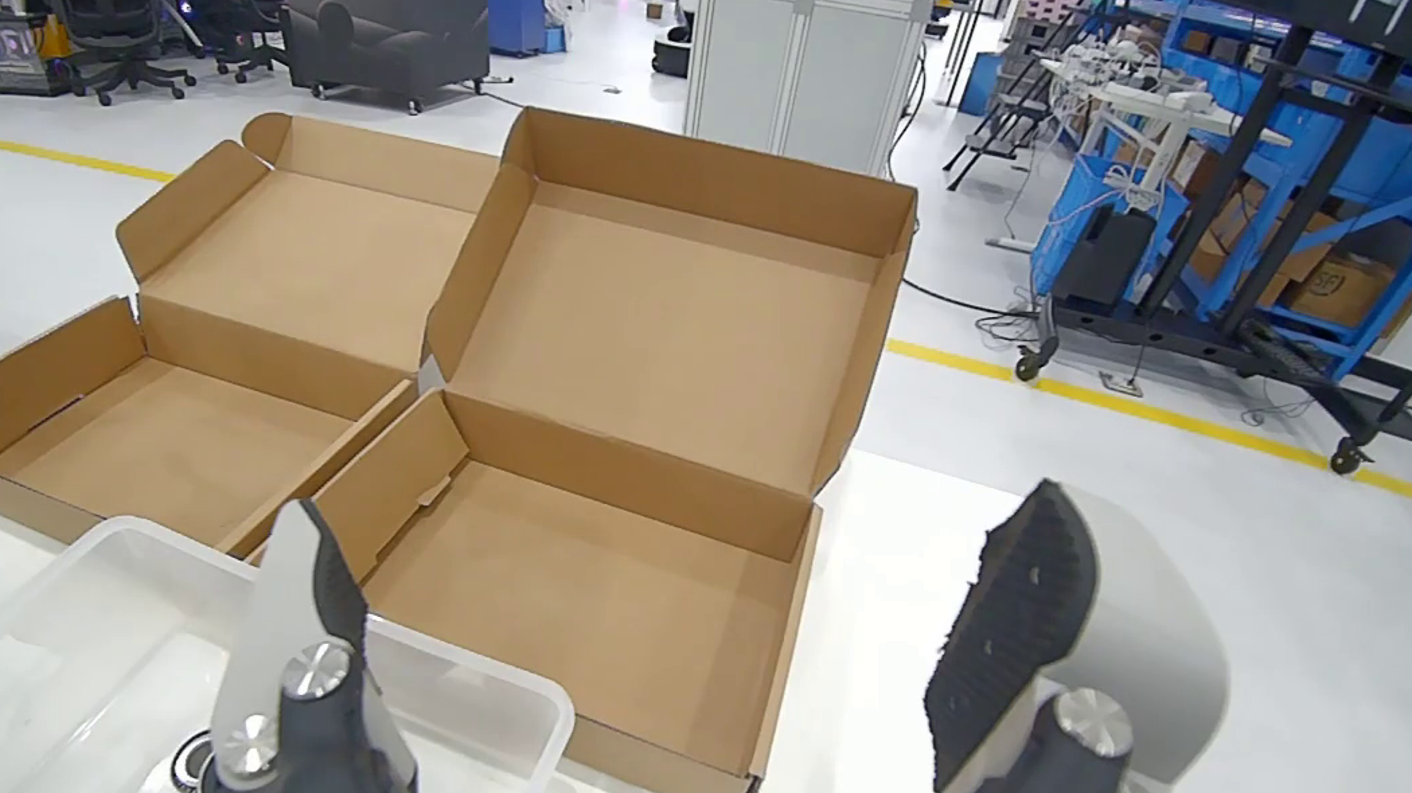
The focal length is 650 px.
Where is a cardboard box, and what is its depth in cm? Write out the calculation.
Pixel: (289, 264)
Opposite edges: (28, 525), (453, 150)
Span in the image = sqrt((453 - 28)**2 + (525 - 150)**2) = 567 px
Real span ~ 46.7 cm
Distance from the camera = focal length * real span / span in the image = 650 * 46.7 / 567 = 53.5 cm
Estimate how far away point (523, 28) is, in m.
3.492
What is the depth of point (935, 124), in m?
3.548
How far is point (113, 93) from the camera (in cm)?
279.6
